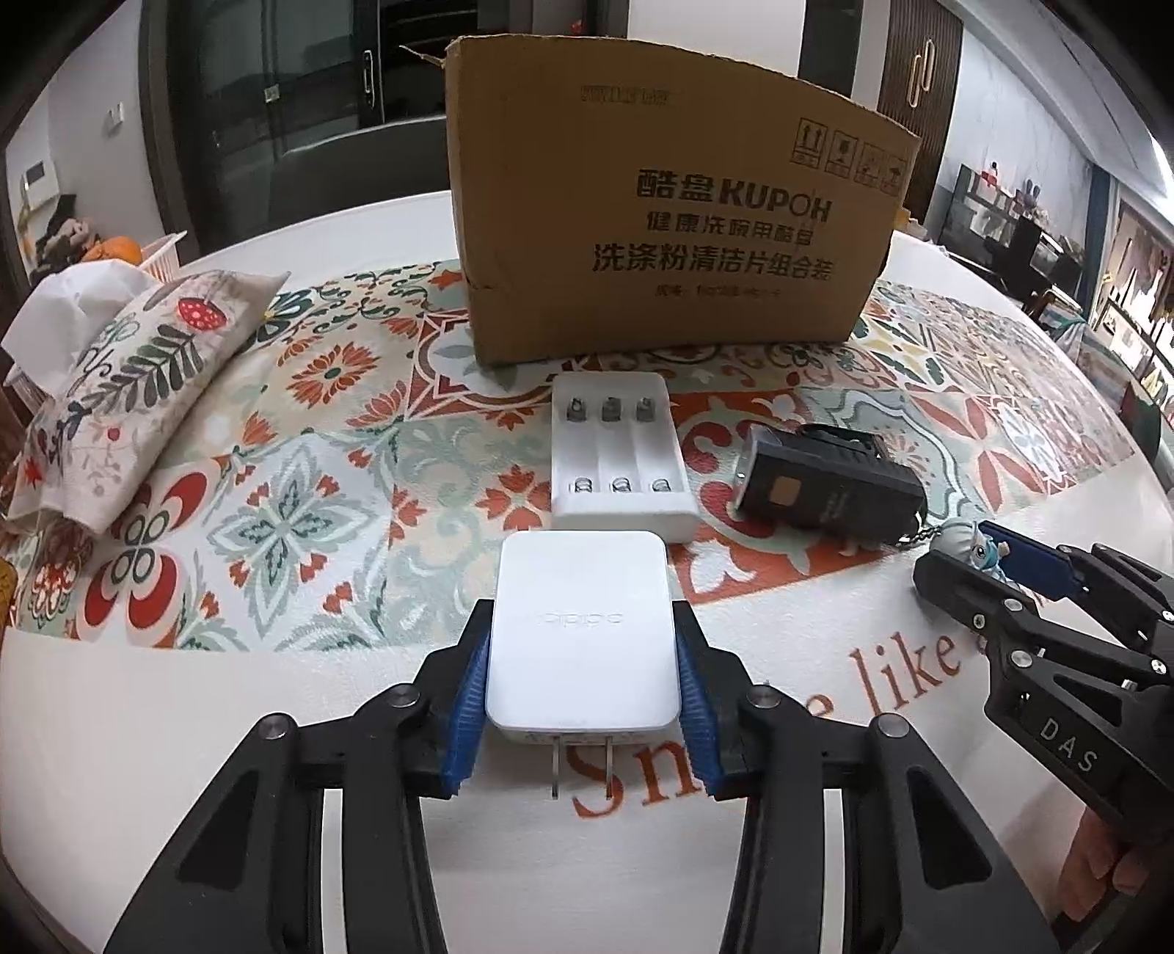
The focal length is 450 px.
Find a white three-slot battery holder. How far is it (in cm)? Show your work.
Position in the image: (618, 468)
Edge pixels: (551, 457), (682, 457)
Apparent size = 682 - 551 = 131 px
Real size ≈ 4.7 cm
Depth = focal length · real size / apparent size = 450 · 4.7 / 131 = 16.1 cm
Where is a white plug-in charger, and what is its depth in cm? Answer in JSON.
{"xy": [583, 644], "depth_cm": 9.9}
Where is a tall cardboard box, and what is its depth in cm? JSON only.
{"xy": [660, 221], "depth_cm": 15.8}
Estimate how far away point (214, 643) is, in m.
0.111
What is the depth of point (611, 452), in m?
0.160
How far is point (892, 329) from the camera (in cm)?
27.4
